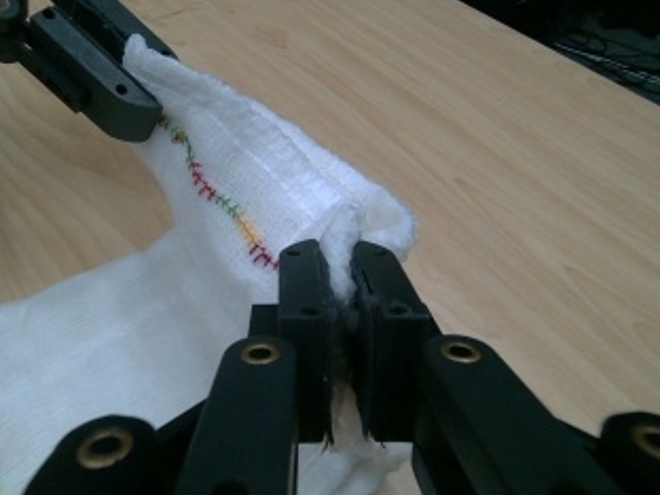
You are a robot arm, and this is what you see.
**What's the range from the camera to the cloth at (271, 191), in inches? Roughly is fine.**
5 inches

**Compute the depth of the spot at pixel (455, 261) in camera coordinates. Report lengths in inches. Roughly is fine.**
9 inches

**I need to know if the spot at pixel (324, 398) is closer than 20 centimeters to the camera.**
yes

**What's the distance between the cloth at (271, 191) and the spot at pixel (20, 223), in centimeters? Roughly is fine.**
18 centimeters

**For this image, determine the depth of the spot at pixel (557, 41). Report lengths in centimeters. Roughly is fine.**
179 centimeters

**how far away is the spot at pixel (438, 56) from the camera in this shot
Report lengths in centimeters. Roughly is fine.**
36 centimeters

